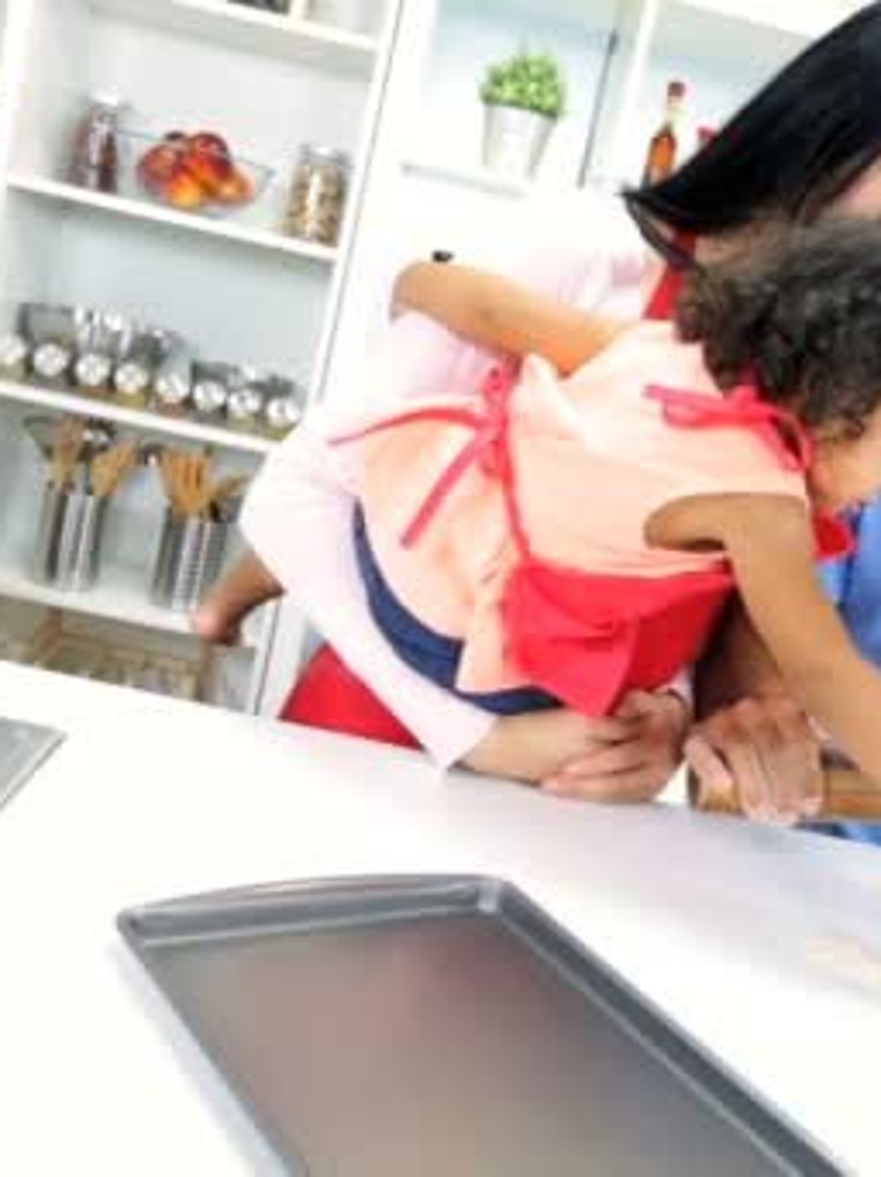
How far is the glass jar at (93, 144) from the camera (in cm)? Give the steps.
Endpoints: (102, 96), (90, 190)
Physical size ≈ 18.5 cm
Size in pixels = √((102 - 90)² + (190 - 96)²) = 95 px
Focal length ≈ 1410 px
Depth = focal length · physical size / size in pixels = 1410 · 18.5 / 95 = 274.6 cm
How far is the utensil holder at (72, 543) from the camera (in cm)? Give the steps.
Endpoints: (81, 484), (62, 589)
Physical size ≈ 21.2 cm
Size in pixels = √((81 - 62)² + (589 - 484)²) = 107 px
Depth = focal length · physical size / size in pixels = 1410 · 21.2 / 107 = 279.4 cm
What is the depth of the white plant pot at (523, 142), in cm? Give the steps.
Endpoints: (482, 123), (555, 123)
Physical size ≈ 13.9 cm
Size in pixels = 555 - 482 = 73 px
Depth = focal length · physical size / size in pixels = 1410 · 13.9 / 73 = 268.5 cm
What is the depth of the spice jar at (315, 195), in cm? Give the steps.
Endpoints: (326, 148), (309, 242)
Physical size ≈ 18.5 cm
Size in pixels = √((326 - 309)² + (242 - 148)²) = 96 px
Depth = focal length · physical size / size in pixels = 1410 · 18.5 / 96 = 271.7 cm
